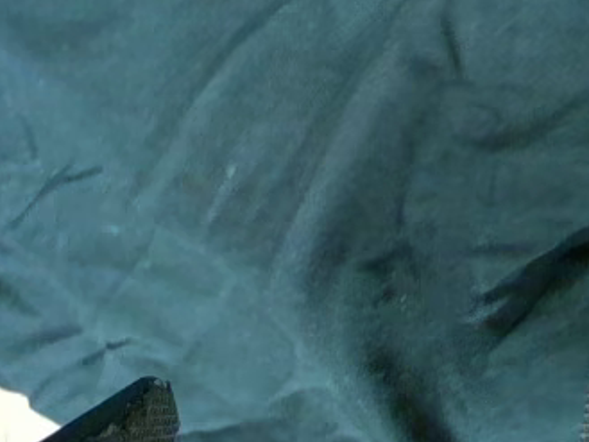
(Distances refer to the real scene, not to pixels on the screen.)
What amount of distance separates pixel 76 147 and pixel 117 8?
0.066 meters

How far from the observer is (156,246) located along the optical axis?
234 mm

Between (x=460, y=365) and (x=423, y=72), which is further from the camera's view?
(x=460, y=365)

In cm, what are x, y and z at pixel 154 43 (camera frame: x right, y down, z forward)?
(-4.1, -5.4, 18.0)

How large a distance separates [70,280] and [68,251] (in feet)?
0.059

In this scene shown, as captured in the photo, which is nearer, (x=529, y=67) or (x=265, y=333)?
(x=529, y=67)

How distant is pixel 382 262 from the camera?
18.0 centimetres

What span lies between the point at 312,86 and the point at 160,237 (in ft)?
0.325

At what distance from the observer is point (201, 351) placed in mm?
259

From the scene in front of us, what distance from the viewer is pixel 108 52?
192 millimetres

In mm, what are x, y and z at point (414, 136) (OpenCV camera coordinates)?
(32, -22, 150)

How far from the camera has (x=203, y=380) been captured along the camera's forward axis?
0.889ft

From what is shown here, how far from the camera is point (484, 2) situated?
12.1 centimetres

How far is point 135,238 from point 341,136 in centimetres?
11.2

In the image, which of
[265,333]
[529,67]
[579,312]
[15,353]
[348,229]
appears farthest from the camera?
[15,353]

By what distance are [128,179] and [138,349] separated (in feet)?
0.317

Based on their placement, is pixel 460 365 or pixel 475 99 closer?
pixel 475 99

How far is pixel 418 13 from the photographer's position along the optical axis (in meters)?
0.131

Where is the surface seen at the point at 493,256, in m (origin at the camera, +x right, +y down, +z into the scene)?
(0.055, 0.010, 0.156)

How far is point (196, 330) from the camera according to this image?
0.251m

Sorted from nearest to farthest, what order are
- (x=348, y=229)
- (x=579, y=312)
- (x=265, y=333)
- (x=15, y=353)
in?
(x=579, y=312)
(x=348, y=229)
(x=265, y=333)
(x=15, y=353)

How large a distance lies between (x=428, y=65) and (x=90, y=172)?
147 mm

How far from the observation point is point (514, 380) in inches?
6.79
